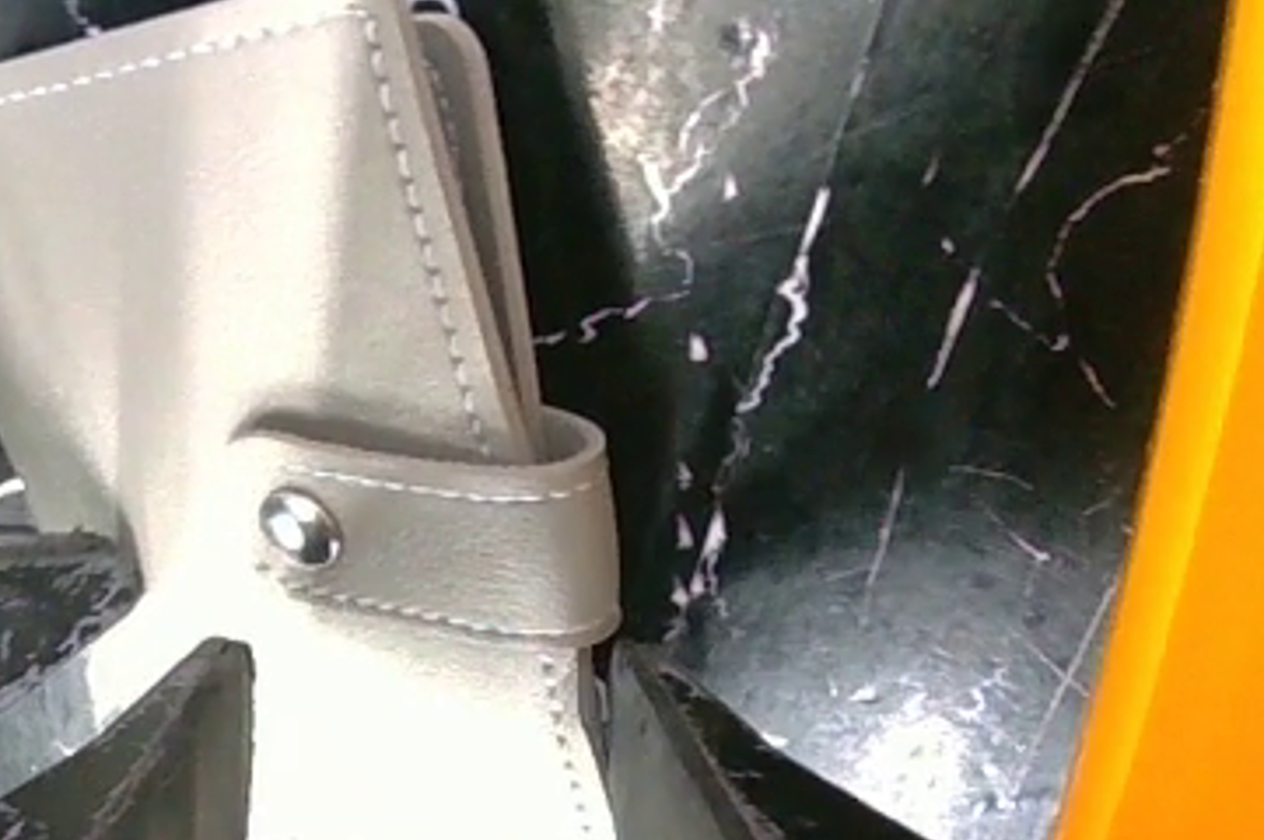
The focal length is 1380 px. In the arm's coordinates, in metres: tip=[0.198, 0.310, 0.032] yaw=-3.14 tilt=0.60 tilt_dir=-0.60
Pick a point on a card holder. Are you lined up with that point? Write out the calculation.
Card holder: at (215, 229)
Going straight down, the gripper lands at: (443, 674)
Error right in the image ≈ -0.024 m
Error up in the image ≈ 0.048 m
Image right, in the arm's axes = (cos(yaw), sin(yaw)) = (cos(-3.14), sin(-3.14)) = (-1.000, -0.002)
Image up, in the arm's axes = (-sin(yaw), cos(yaw)) = (0.002, -1.000)
Move = error right * image right + error up * image up = -0.024 * (-1.000, -0.002) + 0.048 * (0.002, -1.000) = (0.024, -0.048) m
New position = tip + move = (0.198, 0.310) + (0.024, -0.048) = (0.222, 0.262) m
Length of the move = sqrt(0.024^2 + (-0.048)^2) = 0.054 m
Lined up (within 0.02 m)? 0.054 >= 0.02, so no
